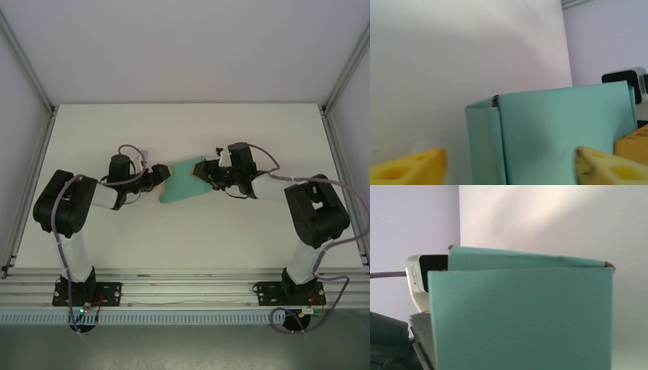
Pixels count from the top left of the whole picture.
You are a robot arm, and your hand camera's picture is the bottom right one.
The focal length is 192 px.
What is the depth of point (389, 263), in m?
0.578
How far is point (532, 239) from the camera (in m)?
0.238
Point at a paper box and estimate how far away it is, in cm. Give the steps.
Position in the image: (522, 341)
Edges: (432, 333), (611, 333)
Span in the image = 611 - 432 = 179 px
Physical span ~ 5.0 cm
Distance from the camera = focal length * physical span / span in the image = 192 * 5.0 / 179 = 5.4 cm
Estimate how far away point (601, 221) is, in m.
0.149
